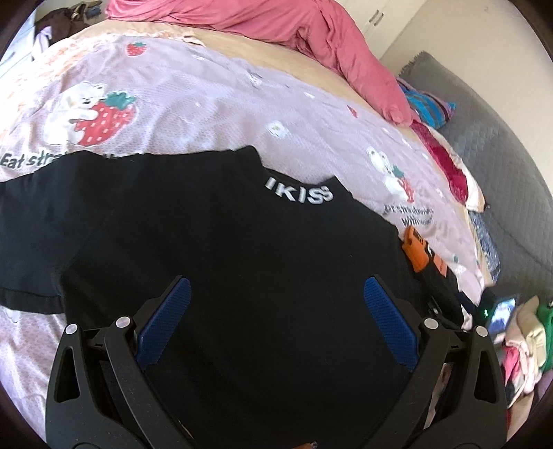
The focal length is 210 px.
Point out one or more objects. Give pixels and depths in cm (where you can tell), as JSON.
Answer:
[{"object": "pink duvet", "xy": [277, 24]}, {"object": "strawberry-print blanket", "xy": [194, 92], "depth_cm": 27.2}, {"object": "black sweater", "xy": [214, 241], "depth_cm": 17.5}]

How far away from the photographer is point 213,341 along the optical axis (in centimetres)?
13.2

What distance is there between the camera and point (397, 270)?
25.5 cm

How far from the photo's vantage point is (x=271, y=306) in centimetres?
16.8

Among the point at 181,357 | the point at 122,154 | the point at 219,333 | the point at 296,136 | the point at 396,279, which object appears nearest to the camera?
the point at 181,357

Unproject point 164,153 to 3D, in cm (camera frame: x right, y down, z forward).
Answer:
(-12.6, -7.5, 20.7)

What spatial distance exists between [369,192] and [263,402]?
1.086 feet

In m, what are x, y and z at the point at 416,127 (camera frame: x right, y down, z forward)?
(0.824, -0.546, 0.974)

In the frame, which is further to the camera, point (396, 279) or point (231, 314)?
point (396, 279)

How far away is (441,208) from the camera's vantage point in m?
0.491

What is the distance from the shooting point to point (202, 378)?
0.116m

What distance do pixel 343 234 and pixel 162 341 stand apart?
0.727 feet

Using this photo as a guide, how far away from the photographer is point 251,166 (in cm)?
23.3

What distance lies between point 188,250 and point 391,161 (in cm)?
49.3

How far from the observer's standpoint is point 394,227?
0.299 meters

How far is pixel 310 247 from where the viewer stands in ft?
0.719

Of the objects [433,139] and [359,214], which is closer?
[359,214]

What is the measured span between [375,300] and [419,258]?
0.836 feet
